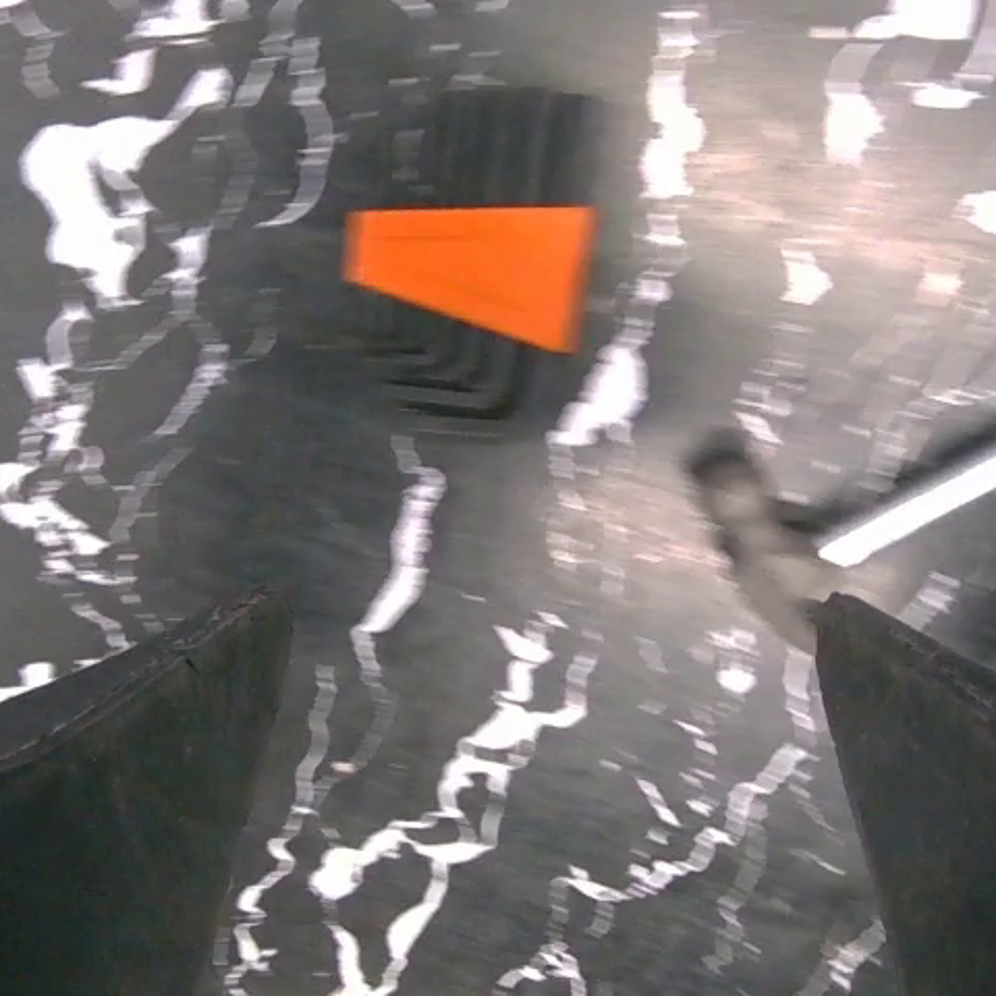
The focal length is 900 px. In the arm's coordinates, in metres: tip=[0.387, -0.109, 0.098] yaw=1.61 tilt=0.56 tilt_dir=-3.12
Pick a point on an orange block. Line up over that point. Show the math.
Orange block: pixel (484, 264)
Spot straight below the gripper: (550, 481)
Gap right in the image ~ -0.014 m
Gap up in the image ~ 0.053 m
Image right, in the arm's axes = (cos(yaw), sin(yaw)) = (cos(1.61), sin(1.61)) = (-0.039, 0.999)
Image up, in the arm's axes = (-sin(yaw), cos(yaw)) = (-0.999, -0.039)
Move = gap right * image right + gap up * image up = -0.014 * (-0.039, 0.999) + 0.053 * (-0.999, -0.039) = (-0.052, -0.016) m
Goal = tip + move = (0.387, -0.109) + (-0.052, -0.016) = (0.335, -0.125) m
Distance to move = sqrt((-0.052)**2 + (-0.016)**2) = 0.054 m
Lined up to begin with (within 0.02 m)? 0.054 >= 0.02, so no
